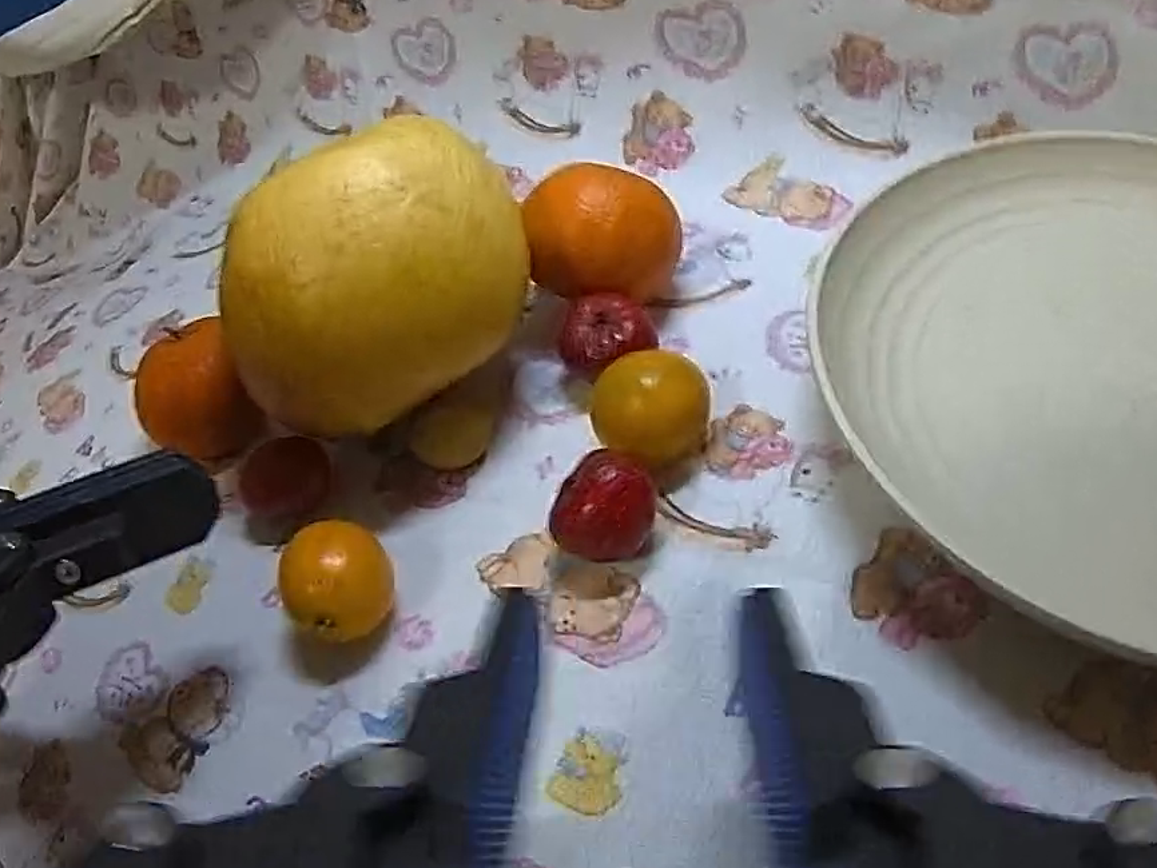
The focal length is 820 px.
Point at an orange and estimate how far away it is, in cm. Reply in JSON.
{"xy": [607, 231], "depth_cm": 22.4}
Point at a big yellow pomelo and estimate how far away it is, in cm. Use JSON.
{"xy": [376, 262], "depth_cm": 17.5}
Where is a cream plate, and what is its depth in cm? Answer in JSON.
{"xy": [1148, 382], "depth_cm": 18.3}
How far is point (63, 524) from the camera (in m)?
0.13
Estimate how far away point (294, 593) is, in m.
0.17
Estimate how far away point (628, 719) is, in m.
0.16
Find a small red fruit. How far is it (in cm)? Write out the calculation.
Pixel: (607, 502)
Edges: (589, 558), (623, 455)
Size in the image = √((623 - 589)² + (558 - 455)²) = 108 px
Physical size ≈ 2.4 cm
Depth = focal length × physical size / size in the image = 820 × 2.4 / 108 = 18.2 cm
